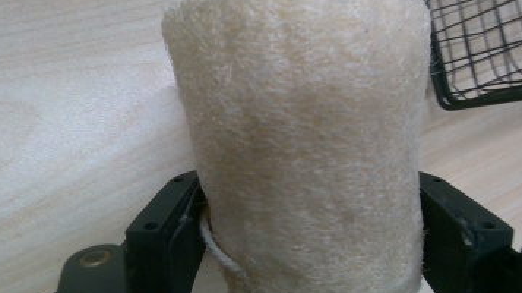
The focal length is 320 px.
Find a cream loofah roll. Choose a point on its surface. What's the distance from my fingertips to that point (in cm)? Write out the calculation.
Where the fingertips would meet: at (300, 192), depth ≈ 11.4 cm
Cream loofah roll: at (301, 66), depth ≈ 5.5 cm
Ahead = object depth − fingertip depth = 5.5 − 11.4 = -5.9 cm
Right of the fingertips ≈ -0.5 cm
Down from the fingertips ≈ -2.6 cm
Straight-line distance = √(ahead² + right² + down²) = √((-5.9)² + (-0.5)² + (-2.6)²) = 6.5 cm
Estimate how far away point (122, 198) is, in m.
0.12
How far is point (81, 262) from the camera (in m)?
0.06
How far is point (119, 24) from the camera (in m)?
0.11
